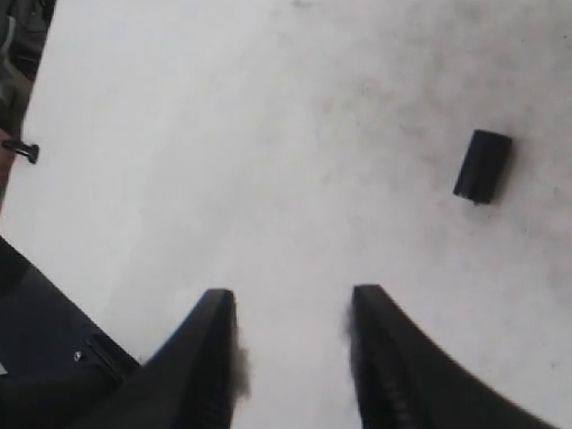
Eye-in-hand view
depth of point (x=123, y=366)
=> 46 centimetres
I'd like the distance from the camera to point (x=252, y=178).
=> 39 centimetres
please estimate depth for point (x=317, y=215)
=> 35 centimetres
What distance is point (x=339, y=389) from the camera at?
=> 33 centimetres
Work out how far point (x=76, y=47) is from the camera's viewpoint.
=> 60 centimetres
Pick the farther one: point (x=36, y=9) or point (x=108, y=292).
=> point (x=36, y=9)
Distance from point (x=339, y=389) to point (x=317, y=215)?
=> 10 centimetres
